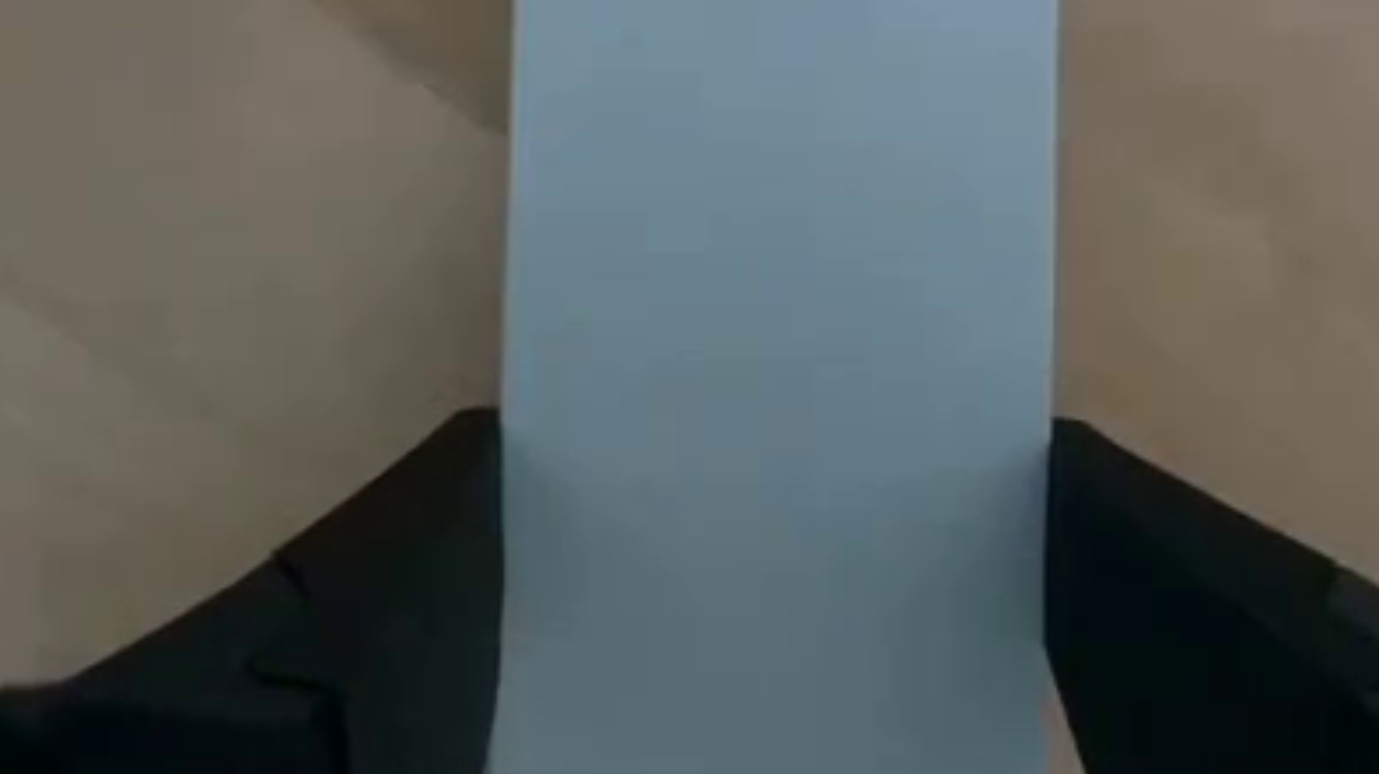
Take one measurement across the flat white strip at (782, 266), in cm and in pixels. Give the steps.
Actual span ≈ 4.9 cm
Edge pixels: (509, 262), (1051, 270)
Apparent span = √((1051 - 509)² + (270 - 262)²) = 542 px
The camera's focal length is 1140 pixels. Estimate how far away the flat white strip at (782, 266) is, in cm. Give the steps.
Depth = focal length × actual span / apparent span = 1140 × 4.9 / 542 = 10.3 cm
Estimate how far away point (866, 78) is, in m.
0.102
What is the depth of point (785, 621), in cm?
10.0
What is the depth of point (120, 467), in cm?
12.3
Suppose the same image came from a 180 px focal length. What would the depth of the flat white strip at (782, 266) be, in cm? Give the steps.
Depth = focal length × actual span / apparent span = 180 × 4.9 / 542 = 1.6 cm
